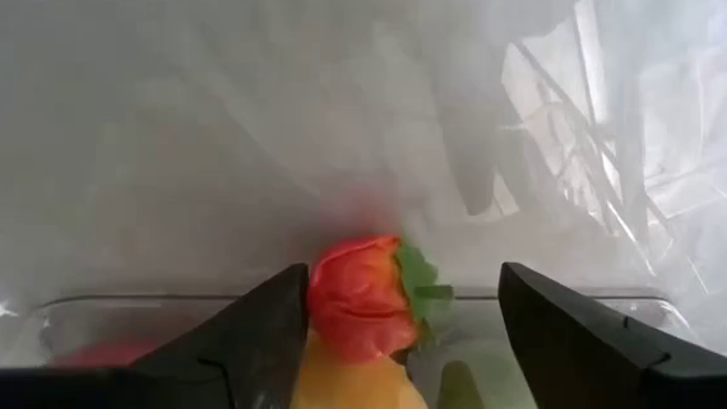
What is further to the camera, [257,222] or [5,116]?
[257,222]

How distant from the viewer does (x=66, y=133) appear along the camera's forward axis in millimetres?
78

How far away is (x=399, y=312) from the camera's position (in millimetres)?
97

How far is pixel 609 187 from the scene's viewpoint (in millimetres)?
104

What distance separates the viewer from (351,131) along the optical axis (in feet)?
0.276

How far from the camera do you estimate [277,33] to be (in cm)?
6.9

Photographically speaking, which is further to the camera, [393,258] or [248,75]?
[393,258]

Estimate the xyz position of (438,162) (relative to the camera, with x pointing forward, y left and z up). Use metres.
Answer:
(0.092, -0.017, 0.009)

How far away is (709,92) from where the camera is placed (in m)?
0.086

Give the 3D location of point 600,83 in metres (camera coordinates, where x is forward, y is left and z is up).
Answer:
(0.082, -0.047, 0.024)

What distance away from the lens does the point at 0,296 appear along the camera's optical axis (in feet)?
0.365

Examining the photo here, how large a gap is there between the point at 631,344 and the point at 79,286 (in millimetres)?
127

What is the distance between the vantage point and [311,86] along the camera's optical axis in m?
0.076

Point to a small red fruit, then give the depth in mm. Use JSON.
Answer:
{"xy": [360, 298], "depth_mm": 94}

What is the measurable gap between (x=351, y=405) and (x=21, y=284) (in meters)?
0.091

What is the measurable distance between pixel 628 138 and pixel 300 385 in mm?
94

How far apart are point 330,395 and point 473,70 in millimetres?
77

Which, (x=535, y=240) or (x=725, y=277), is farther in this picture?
(x=725, y=277)
